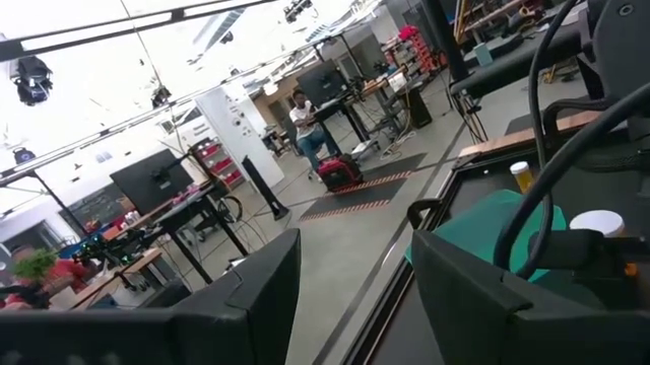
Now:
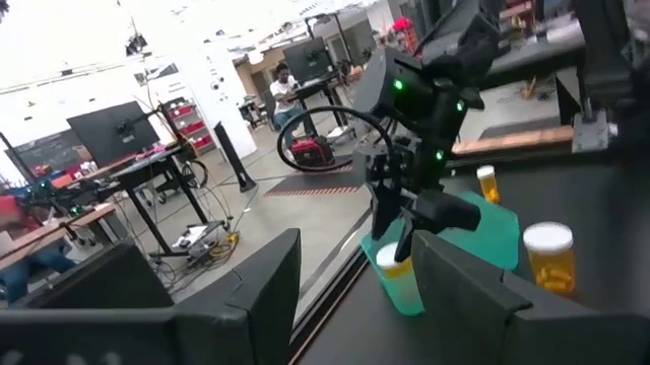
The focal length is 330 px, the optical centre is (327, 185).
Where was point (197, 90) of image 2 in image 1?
[221, 129]
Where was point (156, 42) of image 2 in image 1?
[178, 90]
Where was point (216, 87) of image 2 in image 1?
[238, 123]
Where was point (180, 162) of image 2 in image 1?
[214, 200]
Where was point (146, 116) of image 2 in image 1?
[179, 160]
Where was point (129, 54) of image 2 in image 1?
[156, 106]
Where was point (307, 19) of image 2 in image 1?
[315, 44]
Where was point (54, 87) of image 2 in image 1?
[95, 148]
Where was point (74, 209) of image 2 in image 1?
[125, 258]
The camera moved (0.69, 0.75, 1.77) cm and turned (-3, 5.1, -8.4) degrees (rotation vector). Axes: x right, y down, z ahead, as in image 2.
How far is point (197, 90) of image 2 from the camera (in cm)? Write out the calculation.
Match in image 1: (221, 129)
Lens distortion: small
Without the rotation = (221, 129) rotated by (3, -5.1, 8.4) degrees = (197, 91)
Shift in y = 91 - 90 = 1 px, too small to triangulate
Depth by eye: about 458.8 cm
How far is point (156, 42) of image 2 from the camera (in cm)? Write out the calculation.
Match in image 1: (178, 90)
Lens distortion: small
Without the rotation = (178, 90) rotated by (3, -5.1, 8.4) degrees = (156, 42)
Shift in x = 156 - 156 = 0 px, too small to triangulate
Depth by eye: about 448.9 cm
